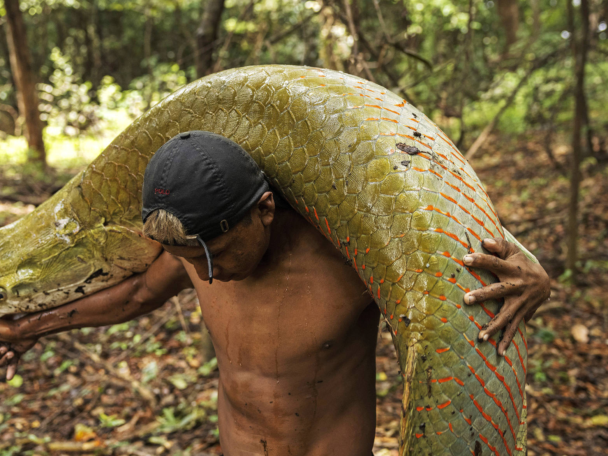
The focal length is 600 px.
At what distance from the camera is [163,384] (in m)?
4.01

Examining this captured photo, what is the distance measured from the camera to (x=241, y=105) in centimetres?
147

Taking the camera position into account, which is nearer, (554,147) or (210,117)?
(210,117)

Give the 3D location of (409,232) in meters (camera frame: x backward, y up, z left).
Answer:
(-1.22, -0.01, -0.22)

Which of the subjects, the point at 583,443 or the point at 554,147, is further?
the point at 554,147

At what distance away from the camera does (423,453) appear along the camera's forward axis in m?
1.22

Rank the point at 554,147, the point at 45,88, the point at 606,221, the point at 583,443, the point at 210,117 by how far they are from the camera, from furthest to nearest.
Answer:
the point at 45,88
the point at 554,147
the point at 606,221
the point at 583,443
the point at 210,117

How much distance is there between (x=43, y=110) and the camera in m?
11.7

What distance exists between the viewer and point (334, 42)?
11.5 ft

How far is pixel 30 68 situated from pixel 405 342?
8.66 m

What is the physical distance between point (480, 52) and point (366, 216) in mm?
12640

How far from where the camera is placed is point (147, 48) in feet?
20.4

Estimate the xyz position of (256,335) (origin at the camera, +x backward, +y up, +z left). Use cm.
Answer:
(-153, -27, 12)

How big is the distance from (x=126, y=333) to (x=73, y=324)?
9.44 feet

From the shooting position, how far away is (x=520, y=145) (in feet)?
30.5

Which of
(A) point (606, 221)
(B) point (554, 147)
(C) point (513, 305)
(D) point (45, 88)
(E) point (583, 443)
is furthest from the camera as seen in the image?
(D) point (45, 88)

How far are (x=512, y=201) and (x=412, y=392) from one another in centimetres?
605

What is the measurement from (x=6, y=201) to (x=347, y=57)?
2772 millimetres

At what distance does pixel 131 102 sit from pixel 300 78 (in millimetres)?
8530

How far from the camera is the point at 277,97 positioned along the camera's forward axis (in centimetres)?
142

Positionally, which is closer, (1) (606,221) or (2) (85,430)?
(2) (85,430)

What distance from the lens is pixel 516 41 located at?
10571mm

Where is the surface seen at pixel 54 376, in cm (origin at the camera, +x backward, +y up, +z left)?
(-422, -101, 169)
